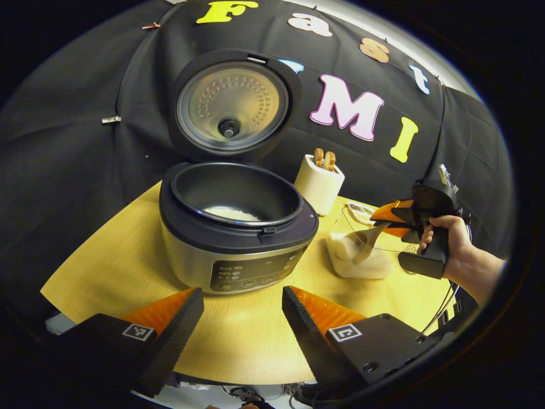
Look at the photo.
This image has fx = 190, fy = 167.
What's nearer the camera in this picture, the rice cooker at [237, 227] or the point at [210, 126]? The rice cooker at [237, 227]
